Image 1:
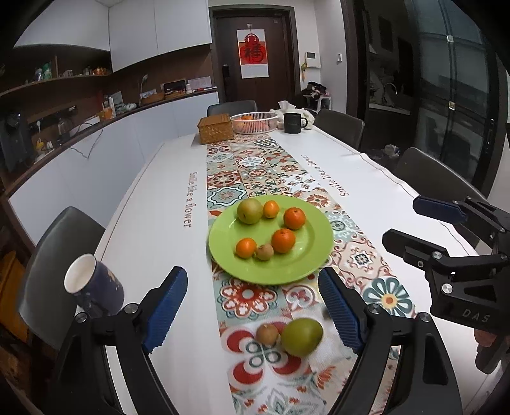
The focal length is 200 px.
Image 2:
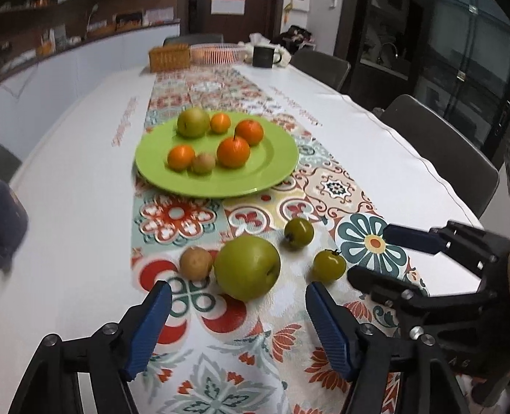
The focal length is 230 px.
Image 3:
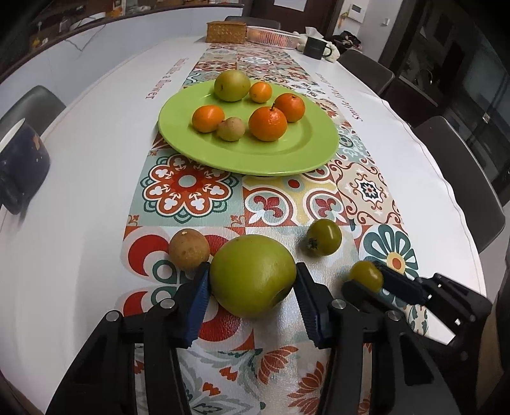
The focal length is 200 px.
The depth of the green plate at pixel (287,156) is 0.179 m.
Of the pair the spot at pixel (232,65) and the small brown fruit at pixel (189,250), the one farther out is the spot at pixel (232,65).
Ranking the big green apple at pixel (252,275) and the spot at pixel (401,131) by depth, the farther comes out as the spot at pixel (401,131).
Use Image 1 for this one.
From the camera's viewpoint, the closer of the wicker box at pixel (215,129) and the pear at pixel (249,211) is the pear.
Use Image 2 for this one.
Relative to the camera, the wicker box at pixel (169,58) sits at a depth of 0.676 m.
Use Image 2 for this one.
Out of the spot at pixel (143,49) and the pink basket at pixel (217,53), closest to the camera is the pink basket at pixel (217,53).
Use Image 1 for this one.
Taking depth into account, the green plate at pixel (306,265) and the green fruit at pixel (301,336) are 0.123 m apart.
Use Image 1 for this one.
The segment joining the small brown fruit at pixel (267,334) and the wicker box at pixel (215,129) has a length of 0.835 m.
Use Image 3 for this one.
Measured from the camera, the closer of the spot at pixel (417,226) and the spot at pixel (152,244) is the spot at pixel (152,244).
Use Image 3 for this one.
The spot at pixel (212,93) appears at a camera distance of 0.235 m.
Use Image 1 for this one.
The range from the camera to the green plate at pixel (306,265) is 0.280 m.
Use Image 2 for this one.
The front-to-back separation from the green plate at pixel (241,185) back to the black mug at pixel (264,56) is 0.525 m.
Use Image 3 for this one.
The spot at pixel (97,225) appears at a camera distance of 0.131 m.
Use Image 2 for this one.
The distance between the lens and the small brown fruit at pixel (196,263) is 0.164 m.
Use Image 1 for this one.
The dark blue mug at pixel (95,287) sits 0.201 m from the camera.
